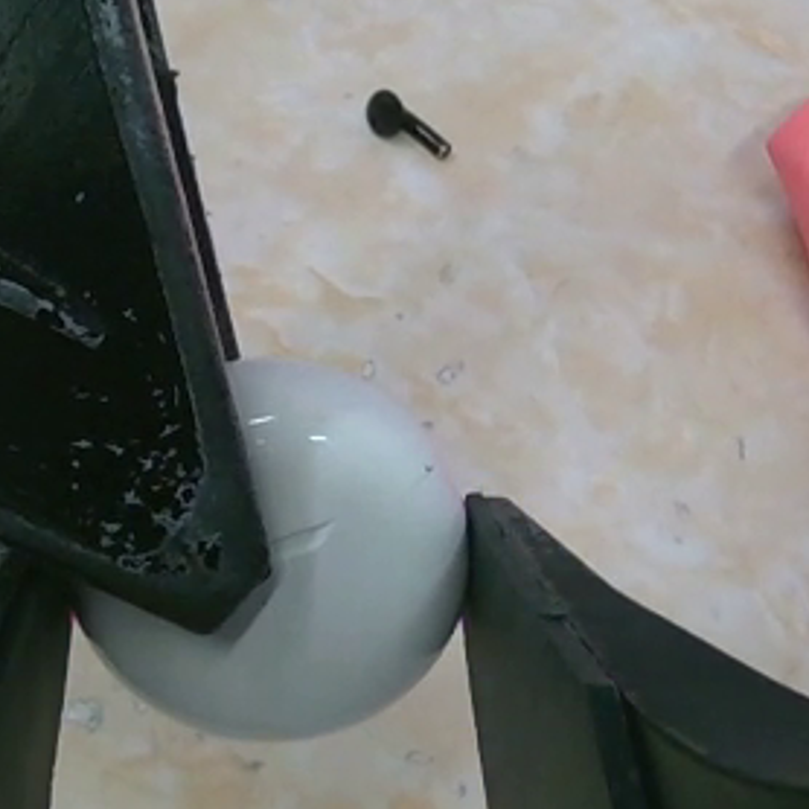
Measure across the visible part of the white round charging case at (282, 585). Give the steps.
True span: about 4.5 cm
Endpoints: (189, 723), (403, 407)
Span in the image = sqrt((403 - 189)^2 + (723 - 407)^2) = 382 px
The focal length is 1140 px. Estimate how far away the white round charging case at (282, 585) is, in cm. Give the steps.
Depth = focal length * true span / span in the image = 1140 * 4.5 / 382 = 13.4 cm
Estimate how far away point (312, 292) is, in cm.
36.2
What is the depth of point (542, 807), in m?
0.103
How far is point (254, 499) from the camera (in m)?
0.116
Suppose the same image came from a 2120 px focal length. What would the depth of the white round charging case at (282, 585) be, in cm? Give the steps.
Depth = focal length * true span / span in the image = 2120 * 4.5 / 382 = 25.0 cm
